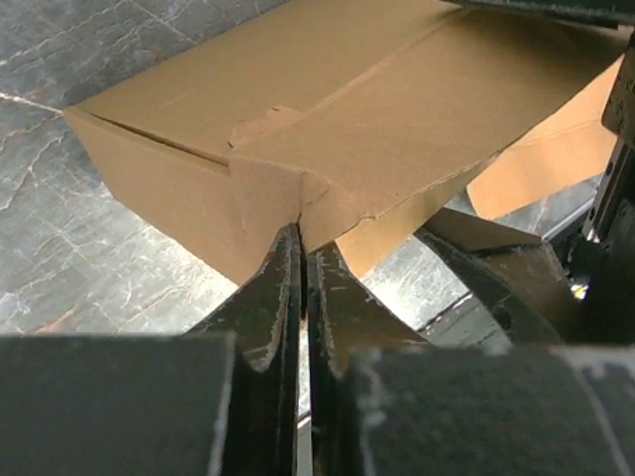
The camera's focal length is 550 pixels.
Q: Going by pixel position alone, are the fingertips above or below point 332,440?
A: above
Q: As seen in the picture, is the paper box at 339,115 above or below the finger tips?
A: above
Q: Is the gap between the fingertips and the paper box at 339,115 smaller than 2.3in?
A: yes
